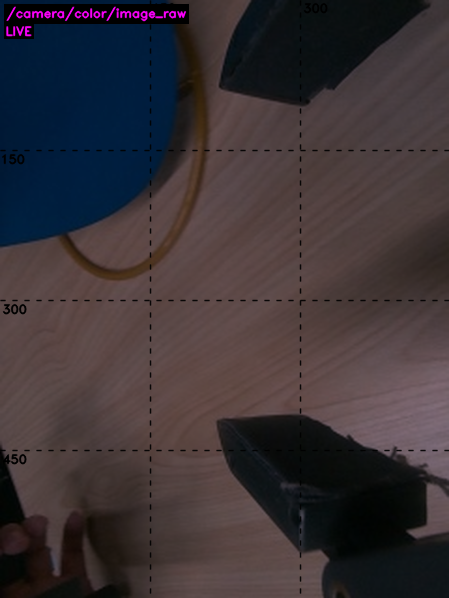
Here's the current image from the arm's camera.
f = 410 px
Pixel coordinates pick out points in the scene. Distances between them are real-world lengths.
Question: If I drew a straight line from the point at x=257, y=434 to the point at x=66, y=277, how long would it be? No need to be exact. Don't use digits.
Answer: Twenty-four centimetres.

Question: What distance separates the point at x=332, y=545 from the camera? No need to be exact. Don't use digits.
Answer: Six centimetres.

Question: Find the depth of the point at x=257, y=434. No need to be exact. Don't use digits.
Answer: Eight centimetres.

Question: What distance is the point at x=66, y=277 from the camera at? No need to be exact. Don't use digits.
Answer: Twenty-nine centimetres.

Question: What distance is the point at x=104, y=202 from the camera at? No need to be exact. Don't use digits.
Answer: Nineteen centimetres.

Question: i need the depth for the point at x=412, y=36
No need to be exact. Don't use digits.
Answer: Thirteen centimetres.

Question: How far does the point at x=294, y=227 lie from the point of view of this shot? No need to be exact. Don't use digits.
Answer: Seventeen centimetres.

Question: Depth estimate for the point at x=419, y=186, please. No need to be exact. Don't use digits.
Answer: Thirteen centimetres.

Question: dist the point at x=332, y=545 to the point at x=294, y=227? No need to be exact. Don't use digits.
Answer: Thirteen centimetres.

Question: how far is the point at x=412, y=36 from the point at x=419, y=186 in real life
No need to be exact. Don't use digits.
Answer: Five centimetres.

